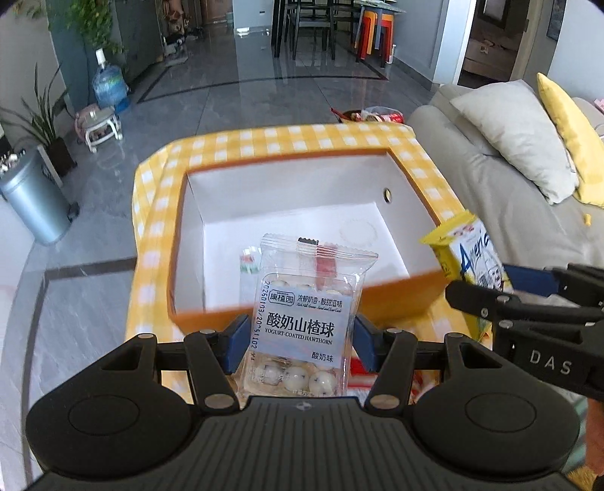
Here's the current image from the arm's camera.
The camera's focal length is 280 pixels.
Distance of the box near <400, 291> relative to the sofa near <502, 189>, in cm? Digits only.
53.1
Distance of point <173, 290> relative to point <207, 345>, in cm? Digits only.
18.3
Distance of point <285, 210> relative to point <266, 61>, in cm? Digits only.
252.1
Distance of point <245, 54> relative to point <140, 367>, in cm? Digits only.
325.3
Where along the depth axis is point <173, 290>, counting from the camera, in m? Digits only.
0.250
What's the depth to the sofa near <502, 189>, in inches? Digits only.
22.1
